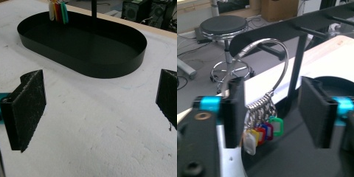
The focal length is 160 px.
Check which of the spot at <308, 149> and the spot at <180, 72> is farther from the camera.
the spot at <180, 72>
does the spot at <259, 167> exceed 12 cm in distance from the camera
yes
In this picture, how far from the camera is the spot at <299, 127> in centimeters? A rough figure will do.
30 cm
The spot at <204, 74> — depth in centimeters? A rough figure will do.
145 cm
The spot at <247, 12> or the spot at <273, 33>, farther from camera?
the spot at <247, 12>
